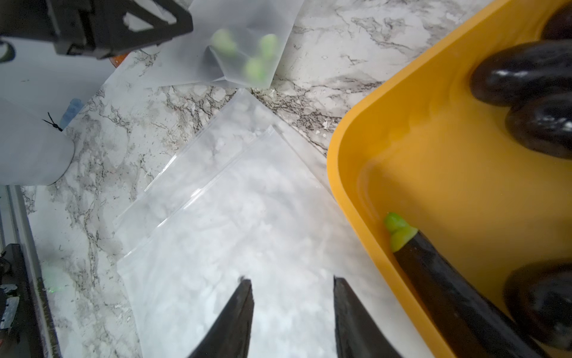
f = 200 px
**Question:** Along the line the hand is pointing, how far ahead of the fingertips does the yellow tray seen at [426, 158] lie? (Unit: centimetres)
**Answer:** 11.1 centimetres

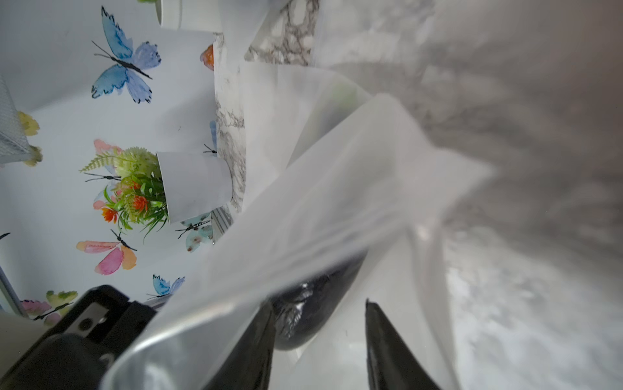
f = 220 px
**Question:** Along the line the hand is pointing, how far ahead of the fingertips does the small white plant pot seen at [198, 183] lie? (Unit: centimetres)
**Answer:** 29.5 centimetres

